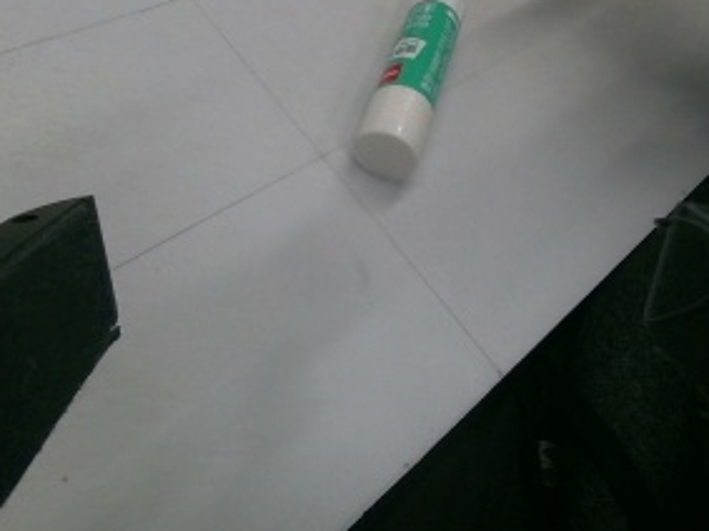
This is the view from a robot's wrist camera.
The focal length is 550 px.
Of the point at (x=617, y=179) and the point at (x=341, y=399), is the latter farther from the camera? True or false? false
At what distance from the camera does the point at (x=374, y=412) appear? 7.0 inches
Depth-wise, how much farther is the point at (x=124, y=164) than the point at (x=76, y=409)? 1.4 inches
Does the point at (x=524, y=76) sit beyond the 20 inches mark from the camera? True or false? false
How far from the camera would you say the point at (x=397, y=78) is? 8.3 inches
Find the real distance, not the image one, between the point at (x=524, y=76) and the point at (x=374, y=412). 7.3 inches
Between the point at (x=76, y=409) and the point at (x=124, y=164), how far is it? 3.3 inches
